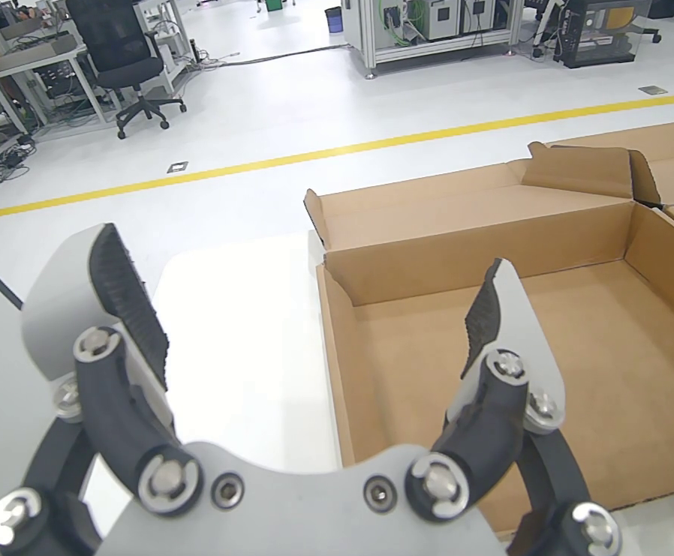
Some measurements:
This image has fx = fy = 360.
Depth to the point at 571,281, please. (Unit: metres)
0.376 m.
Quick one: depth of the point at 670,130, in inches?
Approximately 21.5 in.
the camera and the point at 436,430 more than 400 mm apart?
no
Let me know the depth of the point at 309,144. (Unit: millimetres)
I'd say 2143 mm.
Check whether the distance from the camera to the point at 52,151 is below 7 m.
yes
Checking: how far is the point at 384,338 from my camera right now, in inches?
It's 13.8 in away.
